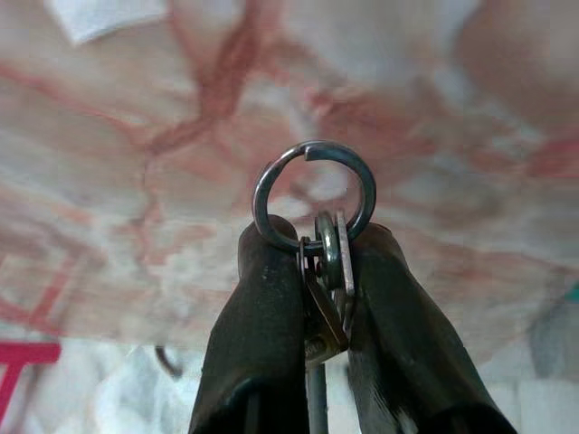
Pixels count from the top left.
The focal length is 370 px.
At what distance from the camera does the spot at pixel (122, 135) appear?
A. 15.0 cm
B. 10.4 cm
A
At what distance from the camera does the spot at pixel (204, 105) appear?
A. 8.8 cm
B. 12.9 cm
B
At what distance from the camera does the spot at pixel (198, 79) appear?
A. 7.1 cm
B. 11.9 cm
B
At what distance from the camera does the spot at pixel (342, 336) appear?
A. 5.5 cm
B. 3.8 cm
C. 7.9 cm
C
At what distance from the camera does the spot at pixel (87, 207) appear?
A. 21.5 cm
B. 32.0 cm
A
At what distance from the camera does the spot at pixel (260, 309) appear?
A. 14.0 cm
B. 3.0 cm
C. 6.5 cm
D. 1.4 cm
C
